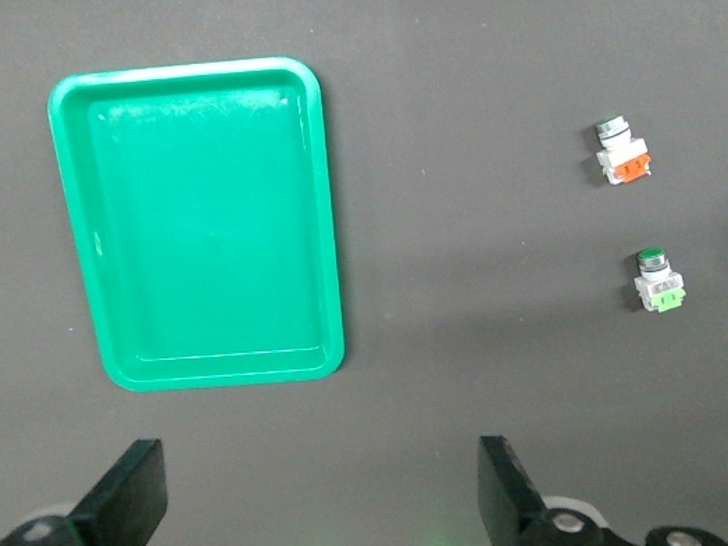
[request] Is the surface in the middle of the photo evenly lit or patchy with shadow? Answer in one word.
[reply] Patchy
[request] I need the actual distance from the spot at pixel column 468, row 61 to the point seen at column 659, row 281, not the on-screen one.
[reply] Approx. 30.1 centimeters
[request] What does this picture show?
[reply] A green tray and two small white parts, one with an orange piece and one with a light green piece, lie on a grey surface, with black gripper fingers at the bottom edge.
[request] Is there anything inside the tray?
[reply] No, it's empty
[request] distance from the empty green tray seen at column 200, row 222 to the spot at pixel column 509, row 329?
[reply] Approx. 35.8 centimeters
